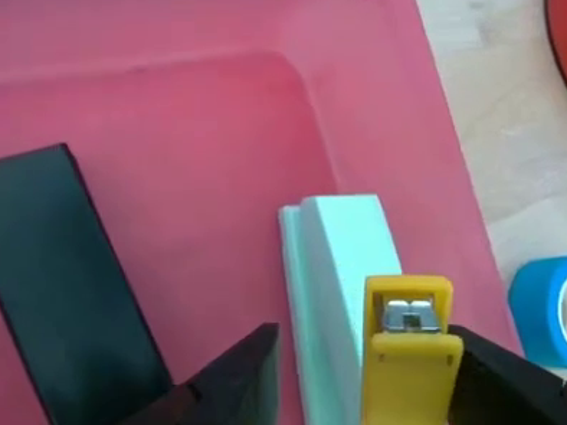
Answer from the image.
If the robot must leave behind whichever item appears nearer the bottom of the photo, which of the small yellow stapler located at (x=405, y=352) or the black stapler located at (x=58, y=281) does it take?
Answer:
the black stapler
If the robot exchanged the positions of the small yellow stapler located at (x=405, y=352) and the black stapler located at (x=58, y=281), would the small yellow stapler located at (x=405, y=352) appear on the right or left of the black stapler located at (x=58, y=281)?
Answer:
left
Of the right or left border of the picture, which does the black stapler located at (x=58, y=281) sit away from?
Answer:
right
